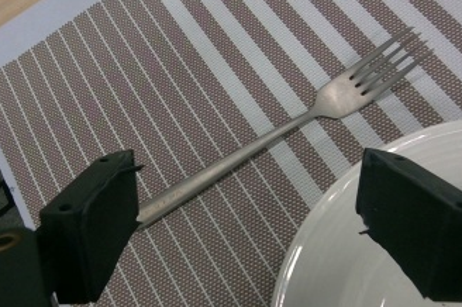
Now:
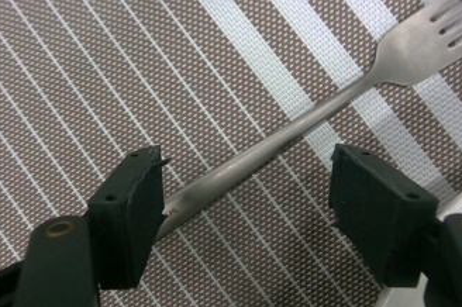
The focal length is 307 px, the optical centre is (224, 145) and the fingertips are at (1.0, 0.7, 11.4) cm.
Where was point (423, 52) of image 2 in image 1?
[346, 98]
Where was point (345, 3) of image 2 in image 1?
[297, 68]
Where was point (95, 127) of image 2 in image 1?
[115, 142]
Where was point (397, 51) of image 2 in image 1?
[329, 97]
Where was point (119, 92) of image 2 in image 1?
[134, 121]
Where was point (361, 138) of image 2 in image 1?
[306, 152]
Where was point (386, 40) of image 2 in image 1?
[322, 90]
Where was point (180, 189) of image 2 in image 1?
[167, 186]
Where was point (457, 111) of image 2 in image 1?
[371, 137]
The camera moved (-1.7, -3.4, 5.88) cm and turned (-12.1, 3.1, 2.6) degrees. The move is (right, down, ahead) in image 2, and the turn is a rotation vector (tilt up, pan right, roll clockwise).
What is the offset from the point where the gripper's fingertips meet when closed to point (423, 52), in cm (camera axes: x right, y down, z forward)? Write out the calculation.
Same point in image 1: (346, 98)
Lens distortion: small
Corrected for the turn = (346, 98) rotated by (12.1, -3.1, -2.6) degrees = (330, 25)
Shift in x = 330 - 423 = -93 px
Pixels from centre = 330 - 224 = 106 px
Depth = (focal length × move right - pixels from centre × move ahead) / shift = (307 × (-1.7) - 106 × 5.88) / (-93) = (-521.9 - 623.28) / (-93) = -1145.18 / (-93) = 12.3 cm
Right of the camera = (x - centre x) × depth / focal length = (423 - 224) × 12.3 / 307 = 8.0 cm
Down from the camera = (y - centre y) × depth / focal length = (52 - 145) × 12.3 / 307 = -3.7 cm
Offset = (right, down, depth) - fingertips = (8.0, -3.7, 12.3) - (1.0, 0.7, 11.4) = (7.0, -4.4, 0.9) cm
Between the fingers? no
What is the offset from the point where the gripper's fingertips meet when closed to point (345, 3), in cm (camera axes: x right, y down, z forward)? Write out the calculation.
Same point in image 1: (297, 68)
Lens distortion: small
Corrected for the turn = (297, 68) rotated by (12.1, -3.1, -2.6) degrees = (279, -8)
Shift in x = 279 - 345 = -66 px
Pixels from centre = 279 - 224 = 55 px
Depth = (focal length × move right - pixels from centre × move ahead) / shift = (307 × (-1.7) - 55 × 5.88) / (-66) = (-521.9 - 323.4) / (-66) = -845.3 / (-66) = 12.8 cm
Right of the camera = (x - centre x) × depth / focal length = (345 - 224) × 12.8 / 307 = 5.0 cm
Down from the camera = (y - centre y) × depth / focal length = (3 - 145) × 12.8 / 307 = -5.9 cm
Offset = (right, down, depth) - fingertips = (5.0, -5.9, 12.8) - (1.0, 0.7, 11.4) = (4.0, -6.6, 1.4) cm
Between the fingers? no
